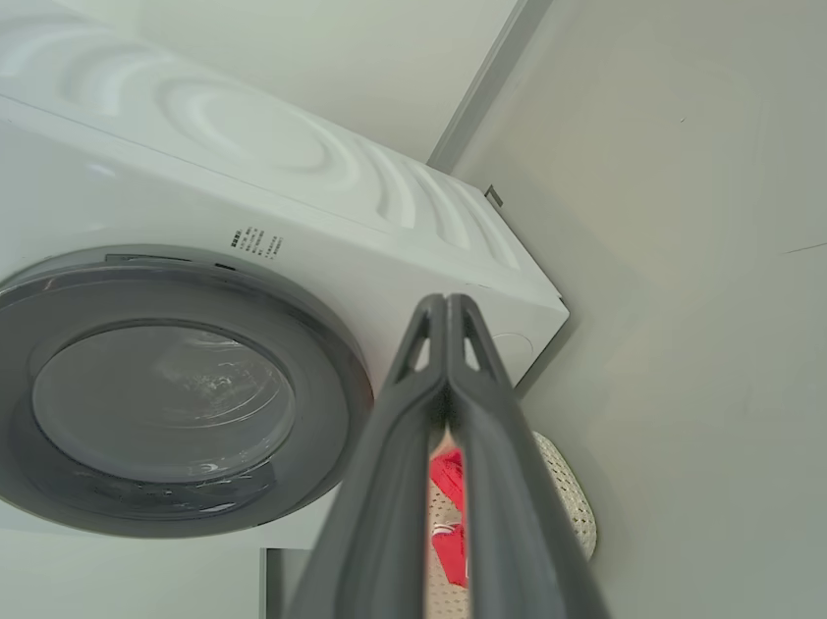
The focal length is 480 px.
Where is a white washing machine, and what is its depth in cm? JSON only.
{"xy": [126, 257], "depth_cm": 46.2}
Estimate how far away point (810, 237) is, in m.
0.438
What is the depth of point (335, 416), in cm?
59.5
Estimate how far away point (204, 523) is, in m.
0.697
